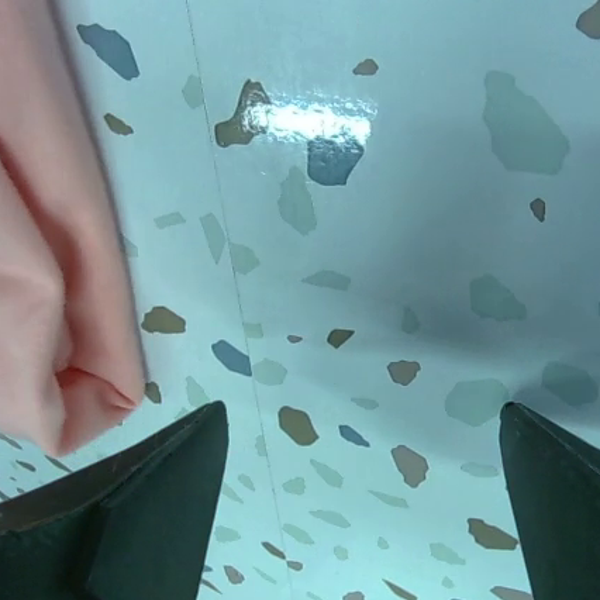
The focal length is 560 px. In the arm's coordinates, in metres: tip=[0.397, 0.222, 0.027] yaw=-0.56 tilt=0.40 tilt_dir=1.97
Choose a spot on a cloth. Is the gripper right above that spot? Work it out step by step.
Cloth: pixel (23, 344)
Spot straight below the gripper: (381, 376)
Offset right in the image ≈ -0.106 m
Offset up in the image ≈ 0.005 m
Image right, in the arm's axes = (cos(yaw), sin(yaw)) = (cos(-0.56), sin(-0.56)) = (0.847, -0.531)
Image up, in the arm's axes = (-sin(yaw), cos(yaw)) = (0.531, 0.847)
Move = offset right × image right + offset up × image up = -0.106 × (0.847, -0.531) + 0.005 × (0.531, 0.847) = (-0.087, 0.061) m
New position = tip + move = (0.397, 0.222) + (-0.087, 0.061) = (0.310, 0.283) m
Length of the move = √((-0.087)² + 0.061²) = 0.106 m
Lined up (within 0.02 m)? 0.106 ≥ 0.02, so no
